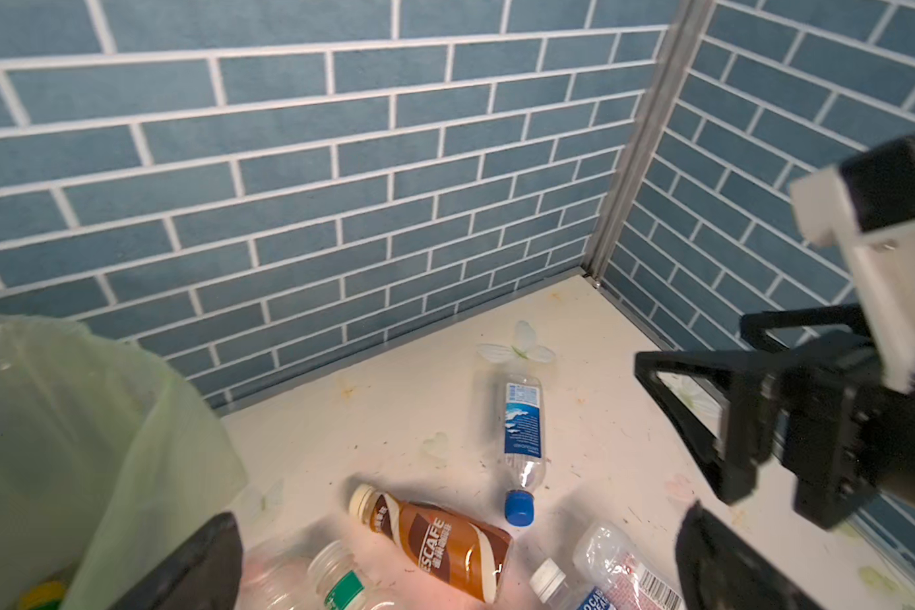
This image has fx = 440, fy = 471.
Prompt: I need the gripper to get away from the brown bottle. In the image, should it go down or up?
Response: up

Prompt: Does the blue cap at <519, 503> have to shift right to be in line with the gripper, which stays put? Return a boolean.
Response: false

Prompt: Looking through the camera, how would the blue cap at <519, 503> have to move, left/right, up/down and forward/back, to end up at the brown bottle at <453, 547>?
Response: 6.9 cm left / 1.0 cm down / 5.6 cm back

